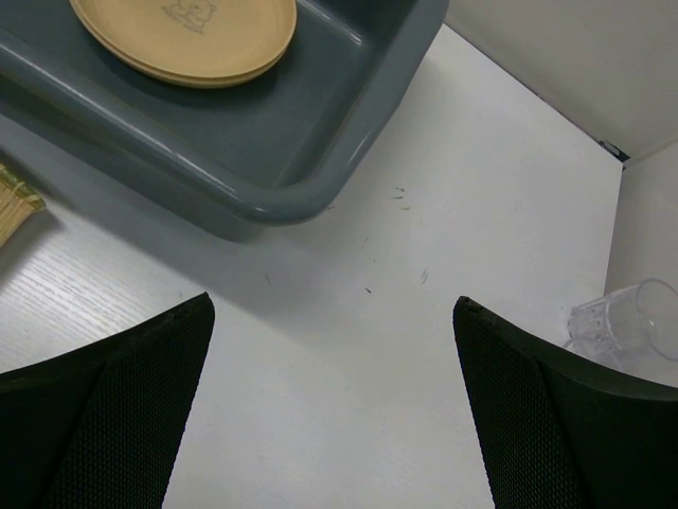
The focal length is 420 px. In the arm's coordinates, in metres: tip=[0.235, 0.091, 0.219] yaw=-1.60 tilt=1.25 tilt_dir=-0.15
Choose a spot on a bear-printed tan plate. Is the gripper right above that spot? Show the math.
Bear-printed tan plate: at (194, 42)
Spot straight below the gripper: (252, 361)
Offset right in the image ≈ -0.081 m
Offset up in the image ≈ 0.287 m
Image right, in the arm's axes = (cos(yaw), sin(yaw)) = (cos(-1.60), sin(-1.60)) = (-0.029, -1.000)
Image up, in the arm's axes = (-sin(yaw), cos(yaw)) = (1.000, -0.029)
Move = offset right × image right + offset up × image up = -0.081 × (-0.029, -1.000) + 0.287 × (1.000, -0.029) = (0.289, 0.073) m
Target = tip + move = (0.235, 0.091) + (0.289, 0.073) = (0.524, 0.164) m
Distance to move = √(0.289² + 0.073²) = 0.298 m
Lined up (within 0.02 m)? 0.298 ≥ 0.02, so no
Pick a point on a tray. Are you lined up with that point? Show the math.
Tray: at (241, 159)
Spot straight below the gripper: (252, 361)
Offset right in the image ≈ -0.025 m
Offset up in the image ≈ 0.178 m
Image right, in the arm's axes = (cos(yaw), sin(yaw)) = (cos(-1.60), sin(-1.60)) = (-0.029, -1.000)
Image up, in the arm's axes = (-sin(yaw), cos(yaw)) = (1.000, -0.029)
Move = offset right × image right + offset up × image up = -0.025 × (-0.029, -1.000) + 0.178 × (1.000, -0.029) = (0.179, 0.020) m
Target = tip + move = (0.235, 0.091) + (0.179, 0.020) = (0.414, 0.111) m
Distance to move = √(0.179² + 0.020²) = 0.180 m
Lined up (within 0.02 m)? 0.180 ≥ 0.02, so no
